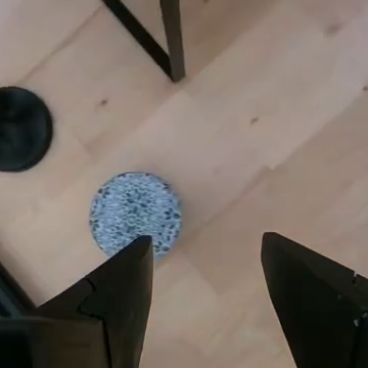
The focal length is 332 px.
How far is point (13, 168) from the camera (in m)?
0.265
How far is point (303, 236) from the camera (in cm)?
24.9
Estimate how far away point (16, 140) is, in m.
0.262
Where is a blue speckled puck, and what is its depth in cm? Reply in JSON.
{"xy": [134, 213], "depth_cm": 22.5}
